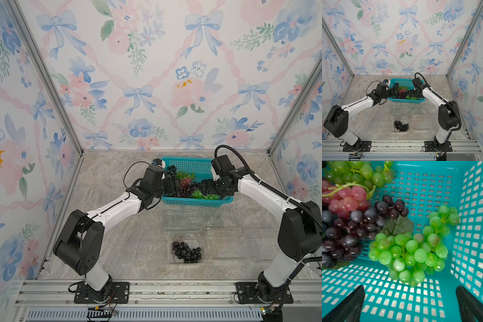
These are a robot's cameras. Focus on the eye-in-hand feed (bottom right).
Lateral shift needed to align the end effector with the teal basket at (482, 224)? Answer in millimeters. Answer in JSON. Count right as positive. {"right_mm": 92}
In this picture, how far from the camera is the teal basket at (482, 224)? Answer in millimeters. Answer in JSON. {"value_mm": 132}
